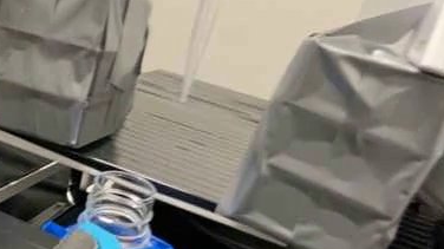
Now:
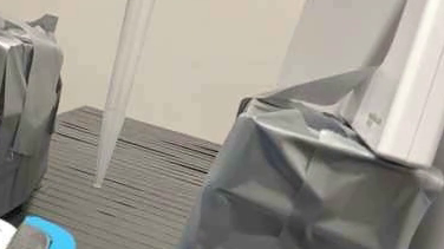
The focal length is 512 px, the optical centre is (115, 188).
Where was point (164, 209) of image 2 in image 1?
[234, 150]
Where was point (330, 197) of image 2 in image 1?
[378, 106]
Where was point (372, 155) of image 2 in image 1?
[416, 69]
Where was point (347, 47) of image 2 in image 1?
out of view
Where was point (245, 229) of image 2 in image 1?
[304, 136]
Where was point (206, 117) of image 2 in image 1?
[277, 81]
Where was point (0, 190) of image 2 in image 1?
[96, 117]
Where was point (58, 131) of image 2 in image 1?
[140, 86]
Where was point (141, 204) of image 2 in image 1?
[212, 144]
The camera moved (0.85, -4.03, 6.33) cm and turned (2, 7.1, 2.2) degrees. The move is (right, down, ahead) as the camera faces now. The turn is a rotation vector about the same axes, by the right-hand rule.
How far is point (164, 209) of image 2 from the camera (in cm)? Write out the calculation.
Same point in image 1: (234, 150)
Lens distortion: small
Without the rotation = (234, 150) rotated by (-2, -7.1, -2.2) degrees = (167, 165)
Shift in y = 165 - 209 = -44 px
Pixels from centre = 165 - 188 = -23 px
Depth = (focal length · move down - pixels from centre · move ahead) / shift = (512 · (-4.03) - (-23) · 6.33) / (-44) = (-2063.36 - (-145.59)) / (-44) = -1917.77 / (-44) = 43.6 cm
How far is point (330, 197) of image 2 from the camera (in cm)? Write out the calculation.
Same point in image 1: (378, 106)
Lens distortion: small
Without the rotation = (378, 106) rotated by (-2, -7.1, -2.2) degrees = (298, 120)
Shift in y = 120 - 197 = -77 px
Pixels from centre = 120 - 188 = -68 px
Depth = (focal length · move down - pixels from centre · move ahead) / shift = (512 · (-4.03) - (-68) · 6.33) / (-77) = (-2063.36 - (-430.44)) / (-77) = -1632.92 / (-77) = 21.2 cm
